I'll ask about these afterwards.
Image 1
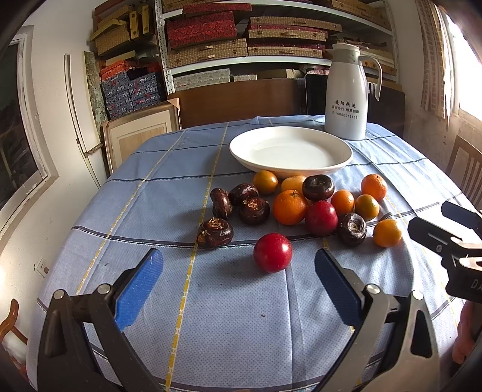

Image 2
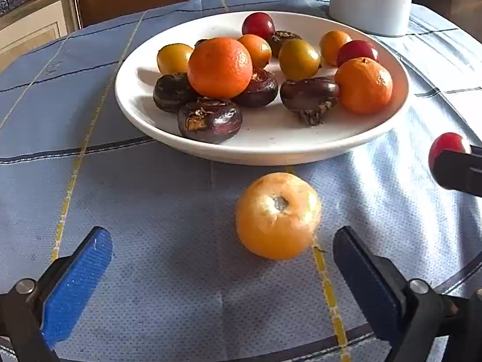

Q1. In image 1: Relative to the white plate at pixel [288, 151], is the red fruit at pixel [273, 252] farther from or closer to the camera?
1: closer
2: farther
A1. 1

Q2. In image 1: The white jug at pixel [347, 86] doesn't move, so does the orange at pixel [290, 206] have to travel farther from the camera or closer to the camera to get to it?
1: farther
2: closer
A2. 1

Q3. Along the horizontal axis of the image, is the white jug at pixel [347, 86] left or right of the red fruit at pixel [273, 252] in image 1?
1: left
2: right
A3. 2

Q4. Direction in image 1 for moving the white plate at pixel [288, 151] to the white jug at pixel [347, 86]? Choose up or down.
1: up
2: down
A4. 1

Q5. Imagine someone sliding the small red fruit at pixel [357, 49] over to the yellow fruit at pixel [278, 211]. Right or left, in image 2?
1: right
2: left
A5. 2

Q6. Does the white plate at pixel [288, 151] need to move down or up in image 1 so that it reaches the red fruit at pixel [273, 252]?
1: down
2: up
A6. 1

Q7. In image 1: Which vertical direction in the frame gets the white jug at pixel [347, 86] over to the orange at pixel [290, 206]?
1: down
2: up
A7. 1

